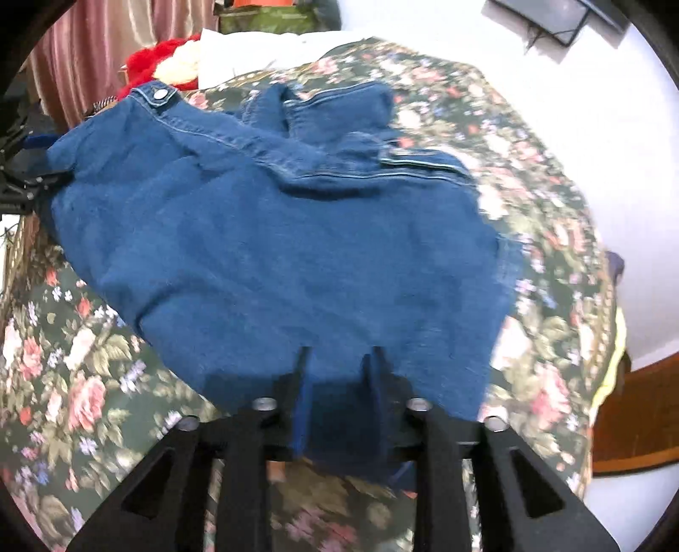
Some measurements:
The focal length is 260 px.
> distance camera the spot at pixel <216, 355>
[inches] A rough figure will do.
5 inches
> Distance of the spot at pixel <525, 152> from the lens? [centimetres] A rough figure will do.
37 centimetres
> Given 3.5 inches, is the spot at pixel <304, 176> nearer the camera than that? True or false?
False
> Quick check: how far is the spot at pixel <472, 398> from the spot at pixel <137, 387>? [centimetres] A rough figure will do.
21 centimetres
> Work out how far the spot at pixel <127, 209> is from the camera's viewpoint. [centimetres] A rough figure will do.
16 centimetres
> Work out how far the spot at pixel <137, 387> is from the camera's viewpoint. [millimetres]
134 millimetres
